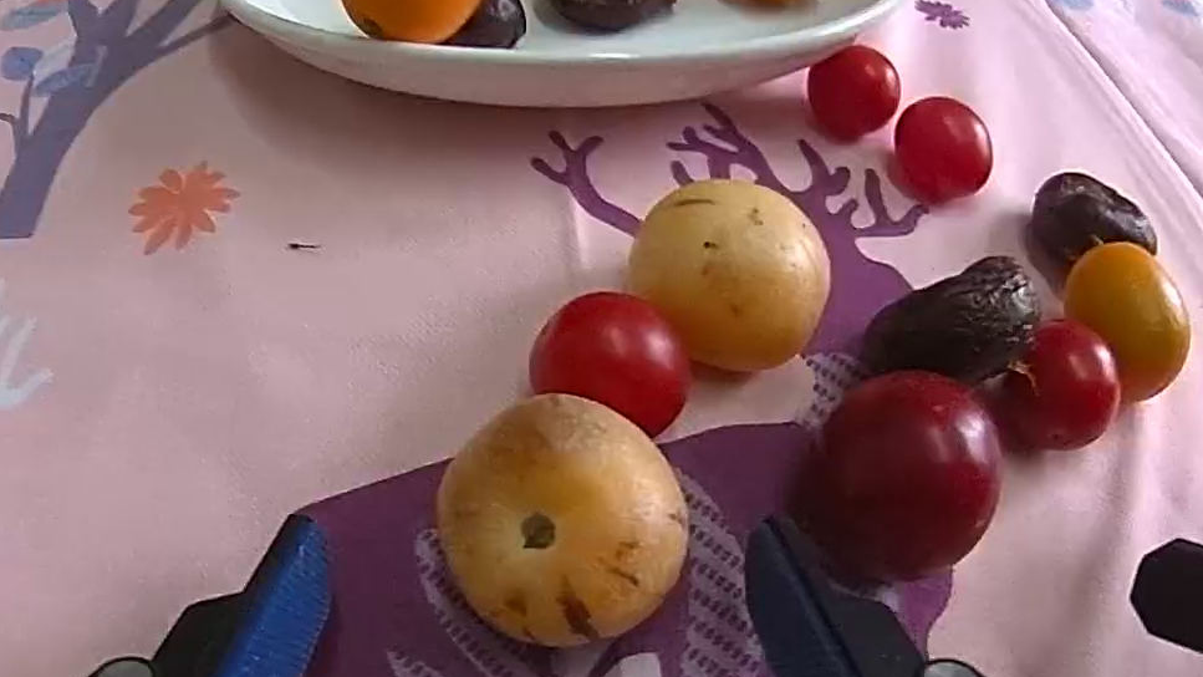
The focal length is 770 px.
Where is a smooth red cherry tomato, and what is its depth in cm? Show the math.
Location: (610, 362)
Edges: (541, 328), (692, 384)
Apparent span = √((692 - 541)² + (384 - 328)²) = 161 px
True span ≈ 3.0 cm
Distance = focal length · true span / apparent span = 770 · 3.0 / 161 = 14.3 cm
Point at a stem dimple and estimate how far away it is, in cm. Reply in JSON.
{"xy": [539, 533], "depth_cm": 11.1}
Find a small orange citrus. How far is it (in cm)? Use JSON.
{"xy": [1126, 319], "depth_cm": 14.3}
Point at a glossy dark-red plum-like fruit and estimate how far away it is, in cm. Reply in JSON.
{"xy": [905, 474], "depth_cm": 11.5}
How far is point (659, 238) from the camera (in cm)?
15.1
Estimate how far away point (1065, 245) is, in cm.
17.4
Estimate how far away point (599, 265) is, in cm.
18.0
